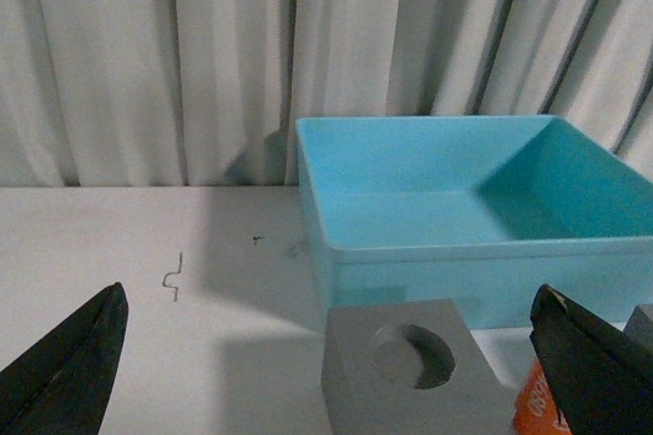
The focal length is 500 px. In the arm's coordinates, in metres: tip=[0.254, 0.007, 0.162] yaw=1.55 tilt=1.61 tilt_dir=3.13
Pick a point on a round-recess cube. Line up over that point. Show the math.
Round-recess cube: pixel (411, 395)
Spot straight below the gripper: below the image
Error right in the image ≈ 0.077 m
Error up in the image ≈ 0.117 m
Image right, in the arm's axes = (cos(yaw), sin(yaw)) = (cos(1.55), sin(1.55)) = (0.021, 1.000)
Image up, in the arm's axes = (-sin(yaw), cos(yaw)) = (-1.000, 0.021)
Move = error right · image right + error up · image up = 0.077 · (0.021, 1.000) + 0.117 · (-1.000, 0.021) = (-0.115, 0.079) m
Goal = tip + move = (0.254, 0.007) + (-0.115, 0.079) = (0.139, 0.086) m
Length of the move = √((-0.115)² + 0.079²) = 0.140 m
Lined up to begin with (within 0.02 m)? 0.140 ≥ 0.02, so no
